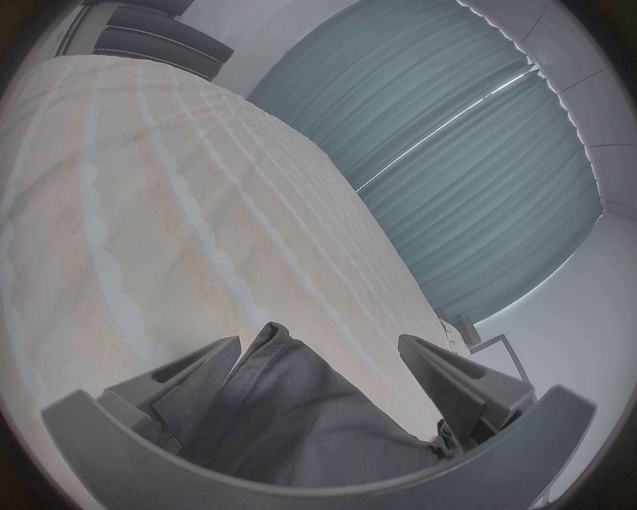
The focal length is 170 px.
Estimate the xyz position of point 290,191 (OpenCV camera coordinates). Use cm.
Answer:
(-4.9, -11.8, 30.8)

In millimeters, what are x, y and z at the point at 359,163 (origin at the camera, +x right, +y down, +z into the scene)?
(343, -742, 1277)

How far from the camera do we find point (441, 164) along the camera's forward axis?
41.10 inches

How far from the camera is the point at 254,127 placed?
36.1 cm

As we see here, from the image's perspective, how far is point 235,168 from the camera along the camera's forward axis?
0.215 meters

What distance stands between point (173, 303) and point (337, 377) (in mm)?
147

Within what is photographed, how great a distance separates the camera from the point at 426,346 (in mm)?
72

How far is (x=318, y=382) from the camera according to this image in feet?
0.392

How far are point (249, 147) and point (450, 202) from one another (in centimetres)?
143.5

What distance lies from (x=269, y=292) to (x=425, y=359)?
0.131m

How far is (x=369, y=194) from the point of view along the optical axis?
1327 mm

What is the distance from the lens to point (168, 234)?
0.105 meters

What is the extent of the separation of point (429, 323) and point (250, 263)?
0.865 metres

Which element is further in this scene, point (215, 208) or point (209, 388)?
point (215, 208)

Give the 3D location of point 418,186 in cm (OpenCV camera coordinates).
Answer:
(78.3, -53.2, 116.4)

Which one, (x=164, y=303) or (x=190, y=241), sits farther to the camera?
(x=190, y=241)

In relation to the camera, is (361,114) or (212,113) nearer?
(212,113)

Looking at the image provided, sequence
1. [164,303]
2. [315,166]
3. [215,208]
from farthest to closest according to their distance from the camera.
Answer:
[315,166], [215,208], [164,303]

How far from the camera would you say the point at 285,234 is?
0.225 meters

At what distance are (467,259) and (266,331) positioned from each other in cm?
167.4

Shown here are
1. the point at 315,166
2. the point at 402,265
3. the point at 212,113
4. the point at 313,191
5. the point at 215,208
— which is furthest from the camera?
the point at 402,265

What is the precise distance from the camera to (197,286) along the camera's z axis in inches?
4.21

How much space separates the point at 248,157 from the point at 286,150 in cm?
22.6
